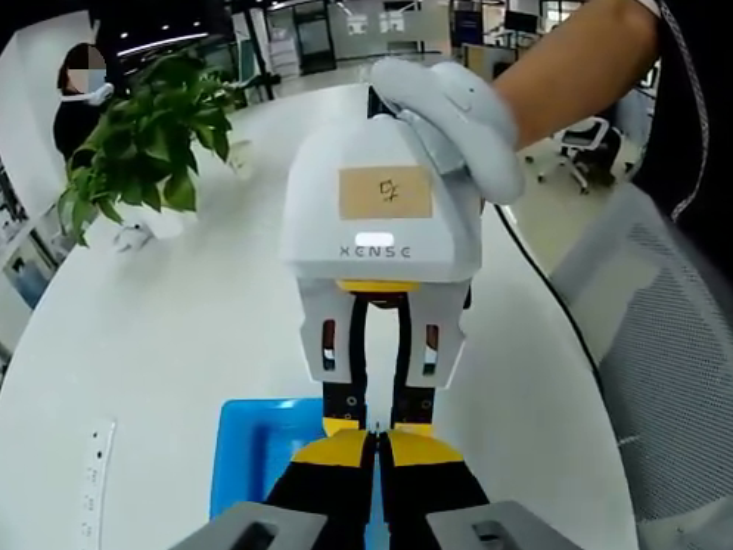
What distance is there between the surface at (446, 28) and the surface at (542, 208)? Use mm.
4634 mm.
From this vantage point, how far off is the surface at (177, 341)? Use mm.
357 mm.
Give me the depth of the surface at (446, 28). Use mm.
4067 mm.
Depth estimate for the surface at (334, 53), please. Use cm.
457.9 cm.
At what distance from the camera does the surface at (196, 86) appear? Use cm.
41.4 cm.
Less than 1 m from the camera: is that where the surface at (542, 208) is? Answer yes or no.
No.
